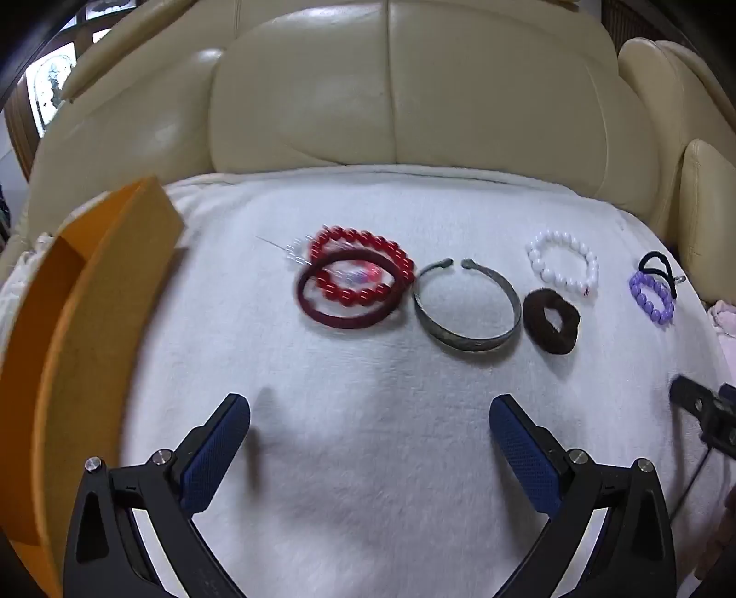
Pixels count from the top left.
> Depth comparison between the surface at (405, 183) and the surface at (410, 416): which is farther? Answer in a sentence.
I think the surface at (405, 183).
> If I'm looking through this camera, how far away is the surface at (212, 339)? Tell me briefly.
Around 14.2 centimetres.
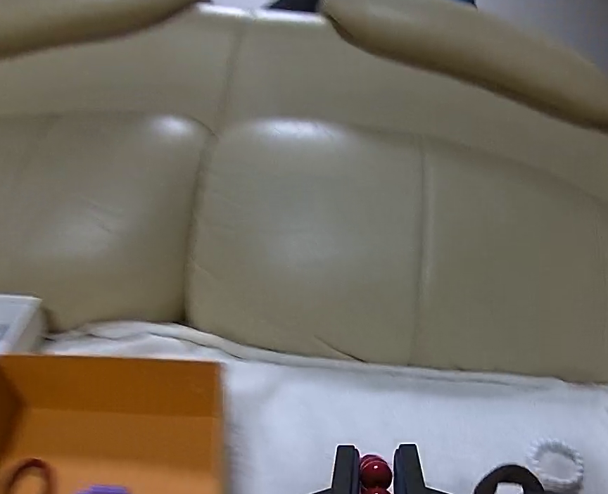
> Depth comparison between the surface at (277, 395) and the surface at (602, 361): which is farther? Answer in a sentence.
I think the surface at (602, 361).
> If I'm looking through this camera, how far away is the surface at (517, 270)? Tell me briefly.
Around 44.3 centimetres.
